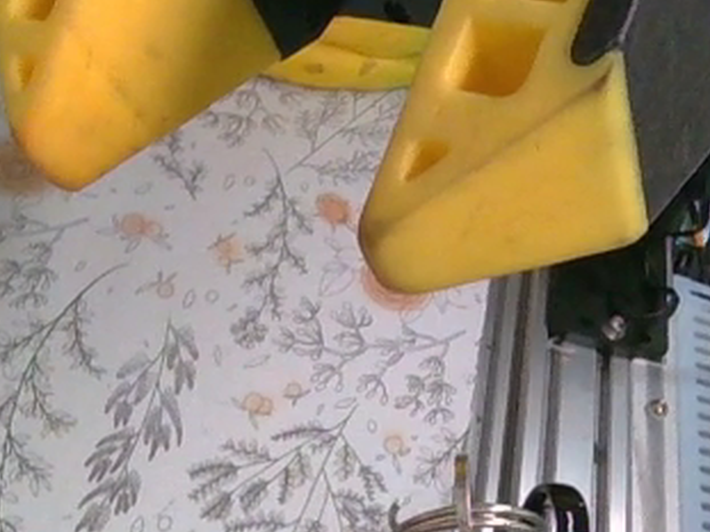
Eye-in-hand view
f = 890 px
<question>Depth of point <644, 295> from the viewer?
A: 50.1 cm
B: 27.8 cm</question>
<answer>A</answer>
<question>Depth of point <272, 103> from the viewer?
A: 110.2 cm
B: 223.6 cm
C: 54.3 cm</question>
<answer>C</answer>
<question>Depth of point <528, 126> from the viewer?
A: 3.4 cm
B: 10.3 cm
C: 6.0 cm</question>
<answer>B</answer>
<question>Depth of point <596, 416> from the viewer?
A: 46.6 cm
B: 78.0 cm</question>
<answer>A</answer>
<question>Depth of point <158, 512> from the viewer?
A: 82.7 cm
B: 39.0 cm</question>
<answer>B</answer>
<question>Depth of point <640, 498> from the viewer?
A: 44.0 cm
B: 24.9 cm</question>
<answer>A</answer>
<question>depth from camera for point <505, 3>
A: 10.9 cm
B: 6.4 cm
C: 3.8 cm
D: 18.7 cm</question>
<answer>A</answer>
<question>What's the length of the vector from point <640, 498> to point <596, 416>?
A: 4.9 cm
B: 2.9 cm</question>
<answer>A</answer>
